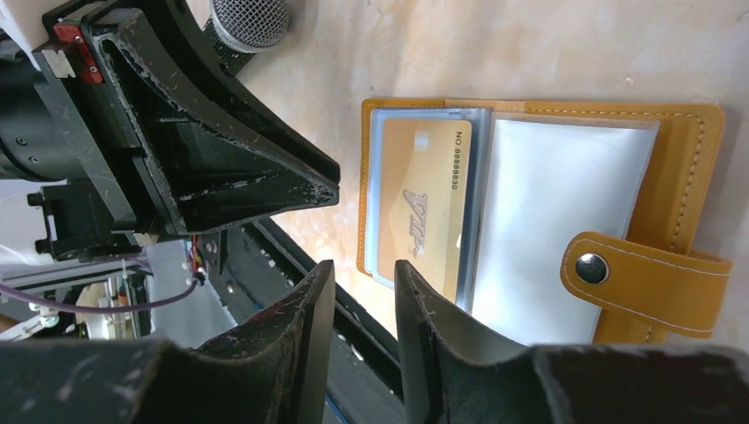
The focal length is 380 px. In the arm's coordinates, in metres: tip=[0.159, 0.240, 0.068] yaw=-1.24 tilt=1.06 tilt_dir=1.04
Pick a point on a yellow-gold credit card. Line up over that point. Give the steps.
Yellow-gold credit card: at (425, 143)
Where the gripper would land: (441, 249)
Error right in the picture: about -0.010 m
Error up in the picture: about 0.049 m
Picture right, in the arm's axes = (cos(yaw), sin(yaw)) = (cos(-1.24), sin(-1.24)) = (0.325, -0.946)
Picture up, in the arm's axes = (-sin(yaw), cos(yaw)) = (0.946, 0.325)
Move = error right * picture right + error up * picture up = -0.010 * (0.325, -0.946) + 0.049 * (0.946, 0.325) = (0.043, 0.025) m
New position = tip + move = (0.159, 0.240) + (0.043, 0.025) = (0.202, 0.265) m
Length of the move = sqrt(0.043^2 + 0.025^2) = 0.050 m
Lined up before moving (within 0.02 m)? 0.050 >= 0.02, so no
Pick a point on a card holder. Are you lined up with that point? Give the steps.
Card holder: at (659, 295)
Where the gripper would land: (441, 249)
Error right in the picture: about 0.089 m
Error up in the picture: about 0.006 m (as if seen from straight overhead; perspective puts the point's pixel below the landing spot)
Picture right, in the arm's axes = (cos(yaw), sin(yaw)) = (cos(-1.24), sin(-1.24)) = (0.325, -0.946)
Picture up, in the arm's axes = (-sin(yaw), cos(yaw)) = (0.946, 0.325)
Move = error right * picture right + error up * picture up = 0.089 * (0.325, -0.946) + 0.006 * (0.946, 0.325) = (0.035, -0.082) m
New position = tip + move = (0.159, 0.240) + (0.035, -0.082) = (0.194, 0.158) m
Length of the move = sqrt(0.035^2 + (-0.082)^2) = 0.089 m
Lined up (within 0.02 m)? 0.089 >= 0.02, so no
